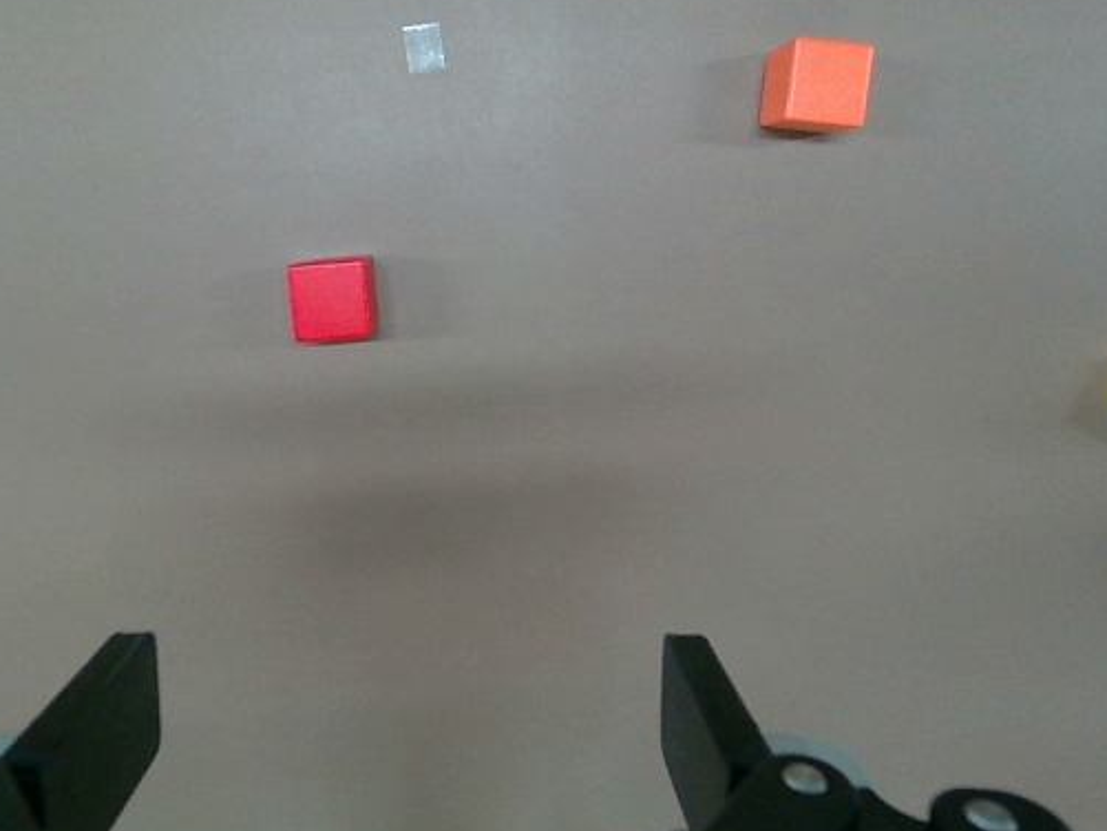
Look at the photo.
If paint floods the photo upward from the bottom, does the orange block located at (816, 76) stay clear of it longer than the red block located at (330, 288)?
yes
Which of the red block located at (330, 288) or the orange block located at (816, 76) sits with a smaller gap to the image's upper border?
the orange block
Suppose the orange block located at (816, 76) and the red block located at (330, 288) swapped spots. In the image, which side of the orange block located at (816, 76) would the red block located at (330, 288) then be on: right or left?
right
